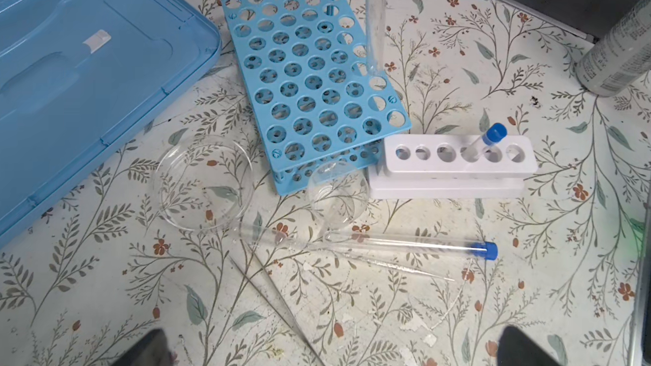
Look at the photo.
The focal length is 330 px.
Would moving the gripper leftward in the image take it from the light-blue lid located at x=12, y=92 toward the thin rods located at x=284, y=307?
no
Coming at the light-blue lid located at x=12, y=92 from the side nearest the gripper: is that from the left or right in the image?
right
